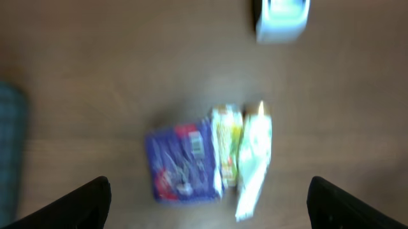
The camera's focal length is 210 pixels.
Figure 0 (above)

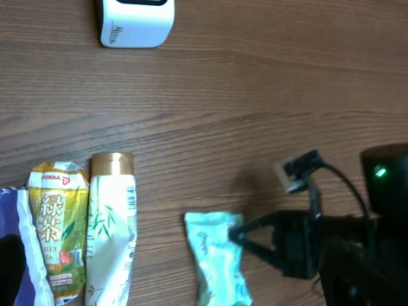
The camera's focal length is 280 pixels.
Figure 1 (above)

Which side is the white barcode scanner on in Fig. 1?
left
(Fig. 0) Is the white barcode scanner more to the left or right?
right
